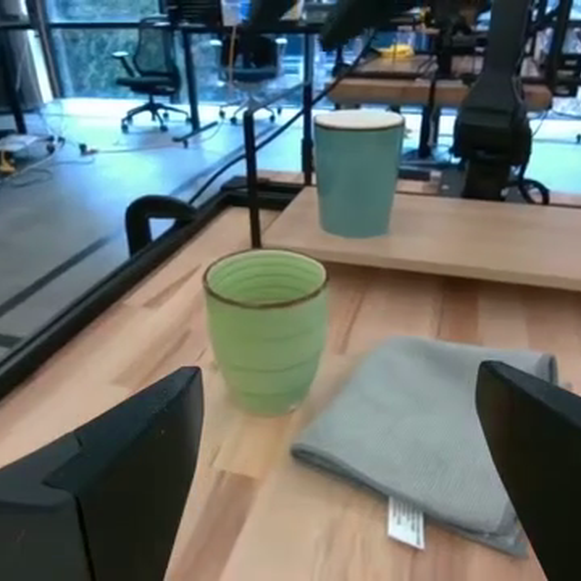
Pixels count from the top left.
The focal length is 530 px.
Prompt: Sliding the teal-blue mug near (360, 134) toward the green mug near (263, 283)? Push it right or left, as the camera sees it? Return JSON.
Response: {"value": "left"}

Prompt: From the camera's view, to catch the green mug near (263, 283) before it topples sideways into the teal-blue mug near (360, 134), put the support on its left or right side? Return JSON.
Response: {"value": "right"}

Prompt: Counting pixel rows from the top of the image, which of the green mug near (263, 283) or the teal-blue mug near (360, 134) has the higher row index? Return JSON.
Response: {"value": "the green mug"}

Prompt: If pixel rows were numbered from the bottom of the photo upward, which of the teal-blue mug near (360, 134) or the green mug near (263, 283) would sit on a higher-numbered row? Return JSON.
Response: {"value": "the teal-blue mug"}

